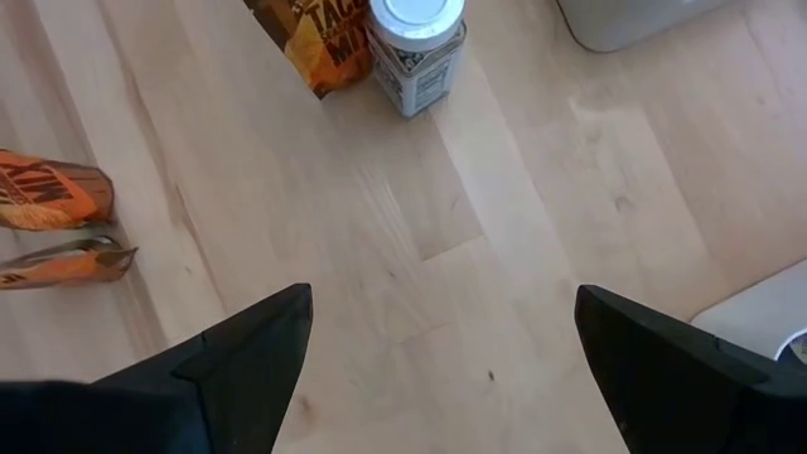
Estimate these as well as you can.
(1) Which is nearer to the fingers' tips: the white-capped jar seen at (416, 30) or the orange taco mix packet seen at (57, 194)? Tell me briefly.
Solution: That's the white-capped jar.
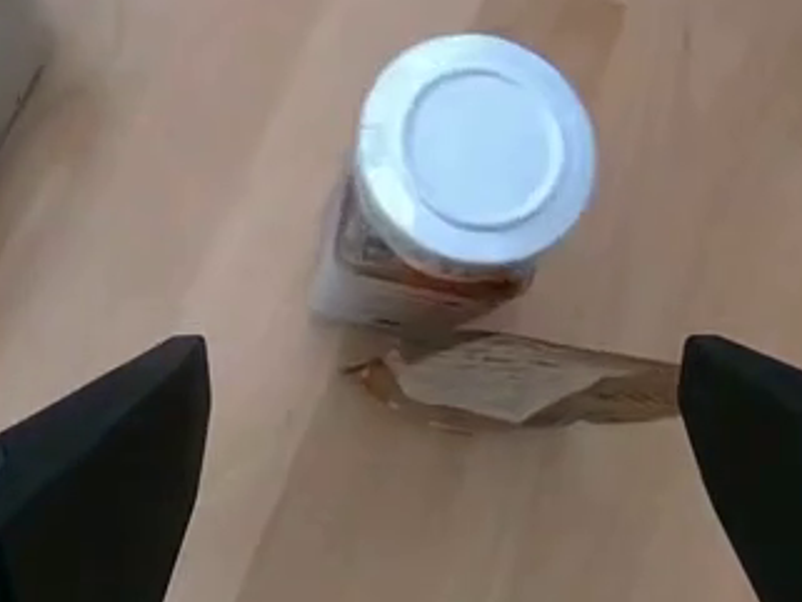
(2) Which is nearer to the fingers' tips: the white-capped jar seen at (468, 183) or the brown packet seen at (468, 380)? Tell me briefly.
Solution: That's the white-capped jar.
